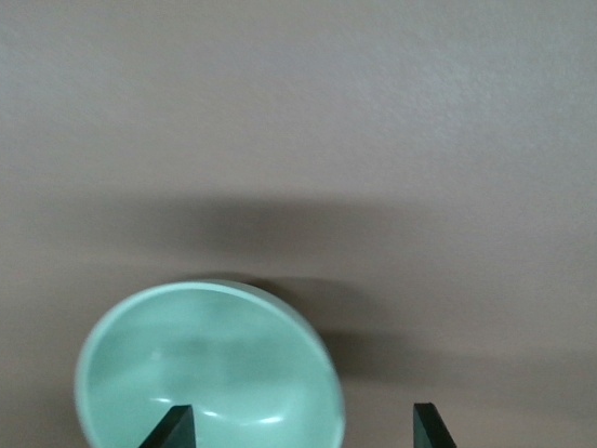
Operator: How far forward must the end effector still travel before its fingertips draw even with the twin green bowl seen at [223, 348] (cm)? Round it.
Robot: 9
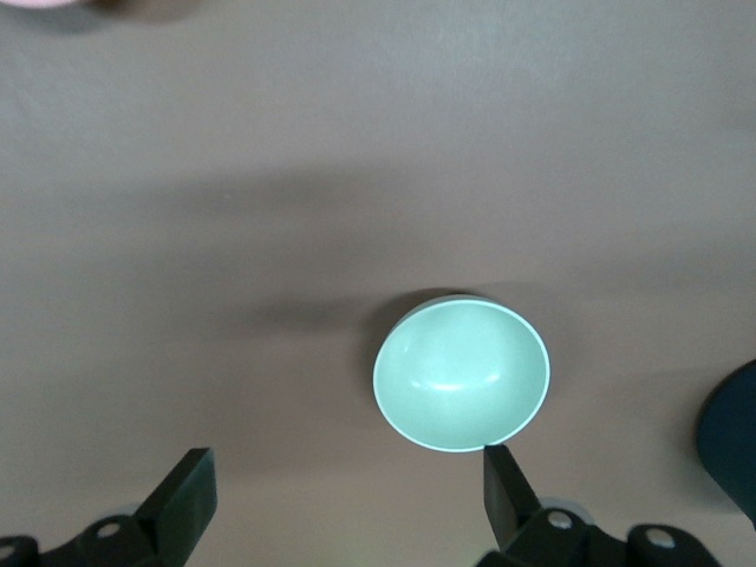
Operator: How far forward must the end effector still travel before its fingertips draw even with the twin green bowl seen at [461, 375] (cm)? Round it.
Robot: 23
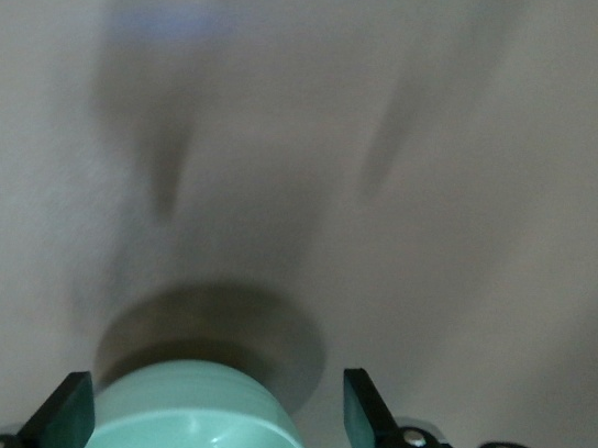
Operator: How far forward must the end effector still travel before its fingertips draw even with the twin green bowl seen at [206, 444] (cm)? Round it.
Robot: 8
